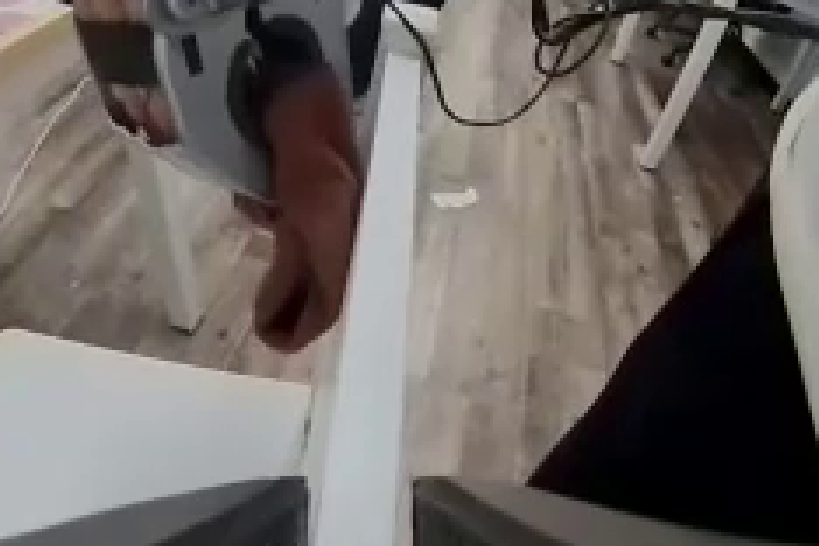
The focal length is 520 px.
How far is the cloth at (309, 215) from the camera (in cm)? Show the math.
Real span: about 12.0 cm
Endpoints: (302, 349), (317, 66)
Apparent span = sqrt((317 - 302)^2 + (349 - 66)^2) = 283 px
Distance = focal length * real span / apparent span = 520 * 12.0 / 283 = 22.0 cm
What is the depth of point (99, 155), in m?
1.46
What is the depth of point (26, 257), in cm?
117.3
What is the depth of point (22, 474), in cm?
44.6
